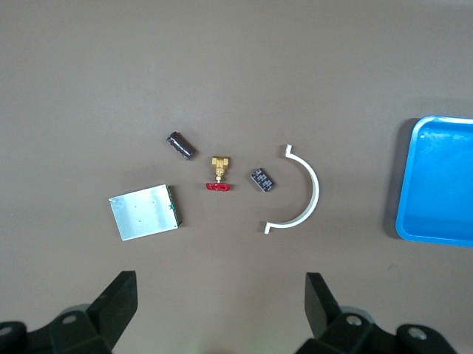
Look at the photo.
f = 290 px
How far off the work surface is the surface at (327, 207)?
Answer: Around 0.0 cm
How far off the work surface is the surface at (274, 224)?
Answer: Around 2.4 cm
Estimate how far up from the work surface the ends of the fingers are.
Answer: Around 47.2 cm
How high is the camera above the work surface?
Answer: Around 62.5 cm
